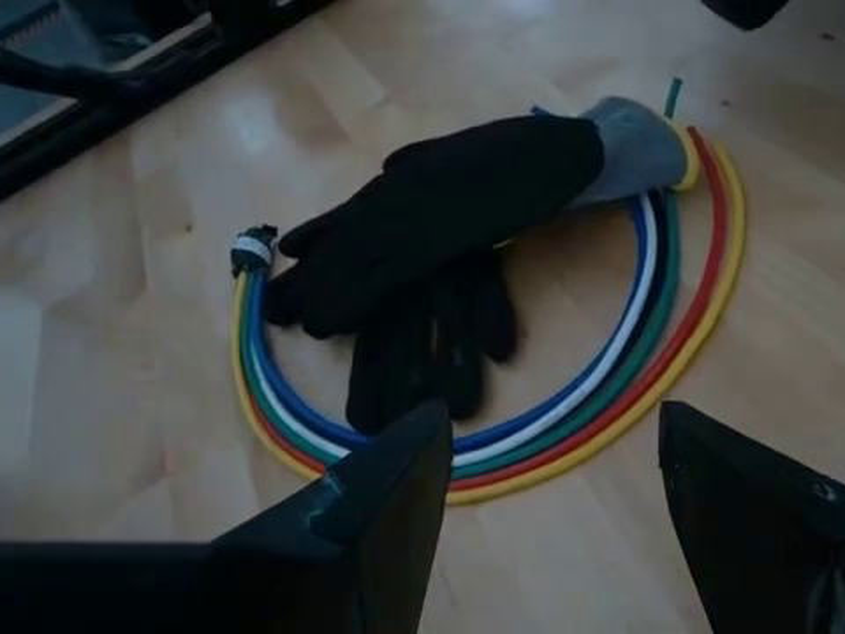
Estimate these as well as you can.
What's the fingertip-to-target distance if the target is the glove @ (425,342) (inches)?
6.6 in.

